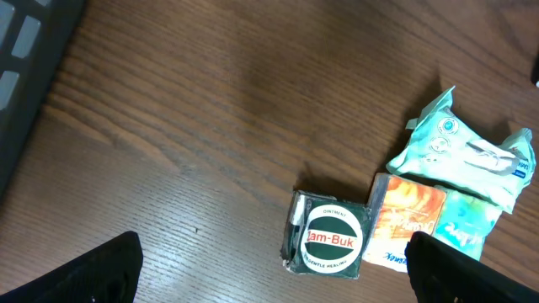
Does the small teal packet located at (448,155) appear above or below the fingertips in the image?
Above.
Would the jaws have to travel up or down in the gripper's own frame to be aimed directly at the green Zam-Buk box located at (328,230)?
Down.
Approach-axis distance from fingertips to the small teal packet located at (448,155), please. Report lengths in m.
About 0.119 meters.
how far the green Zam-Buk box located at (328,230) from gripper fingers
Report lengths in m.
About 0.131 meters.
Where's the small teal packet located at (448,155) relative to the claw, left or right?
Right.
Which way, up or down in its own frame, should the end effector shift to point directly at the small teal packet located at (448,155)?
Down.
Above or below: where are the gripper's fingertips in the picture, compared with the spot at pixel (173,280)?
Above.
